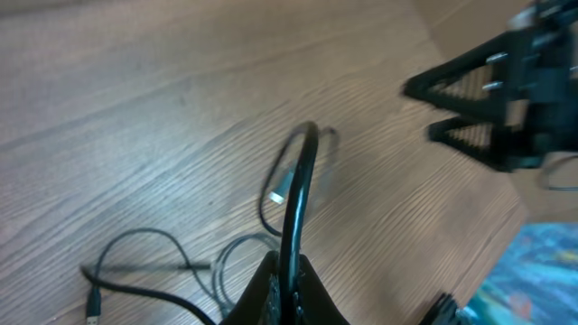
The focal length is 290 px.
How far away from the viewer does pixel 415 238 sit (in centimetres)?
59.7

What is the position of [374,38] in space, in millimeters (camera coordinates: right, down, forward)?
(197, -291, 683)

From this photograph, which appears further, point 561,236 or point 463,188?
point 561,236

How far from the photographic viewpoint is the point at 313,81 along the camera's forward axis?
577 millimetres

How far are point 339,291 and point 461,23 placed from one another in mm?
696

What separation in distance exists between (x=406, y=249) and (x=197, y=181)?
0.42 m

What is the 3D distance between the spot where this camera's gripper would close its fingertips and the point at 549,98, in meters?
0.22

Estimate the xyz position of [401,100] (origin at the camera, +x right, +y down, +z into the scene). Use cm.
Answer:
(25.6, -14.3, 67.3)

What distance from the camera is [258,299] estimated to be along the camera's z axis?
0.06 meters

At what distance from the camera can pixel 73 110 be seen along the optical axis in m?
0.39

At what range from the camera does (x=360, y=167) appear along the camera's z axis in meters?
0.58

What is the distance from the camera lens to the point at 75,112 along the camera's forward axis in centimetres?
39.3

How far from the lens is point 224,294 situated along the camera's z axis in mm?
420

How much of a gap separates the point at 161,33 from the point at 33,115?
21.4 centimetres

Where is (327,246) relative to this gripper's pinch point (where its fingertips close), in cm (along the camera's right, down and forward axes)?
(6.6, 11.0, 41.2)

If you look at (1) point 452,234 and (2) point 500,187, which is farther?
(2) point 500,187

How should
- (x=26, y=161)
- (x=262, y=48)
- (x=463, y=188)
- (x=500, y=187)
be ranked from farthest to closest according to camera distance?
(x=500, y=187)
(x=463, y=188)
(x=262, y=48)
(x=26, y=161)

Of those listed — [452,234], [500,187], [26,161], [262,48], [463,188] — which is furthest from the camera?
[500,187]

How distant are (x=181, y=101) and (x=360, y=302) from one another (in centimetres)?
45.2

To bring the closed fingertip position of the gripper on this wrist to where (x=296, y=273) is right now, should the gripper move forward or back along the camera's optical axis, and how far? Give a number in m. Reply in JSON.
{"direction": "back", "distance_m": 0.019}

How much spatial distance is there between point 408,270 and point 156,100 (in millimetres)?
545

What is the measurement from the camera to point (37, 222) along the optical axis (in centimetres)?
35.0

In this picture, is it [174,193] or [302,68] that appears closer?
[174,193]

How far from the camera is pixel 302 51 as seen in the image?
58.4 centimetres

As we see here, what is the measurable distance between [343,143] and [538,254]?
0.73 m

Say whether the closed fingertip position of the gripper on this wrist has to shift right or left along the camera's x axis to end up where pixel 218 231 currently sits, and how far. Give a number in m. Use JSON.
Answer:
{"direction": "left", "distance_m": 0.106}

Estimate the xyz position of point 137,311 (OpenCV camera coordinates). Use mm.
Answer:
(-195, 191, 372)
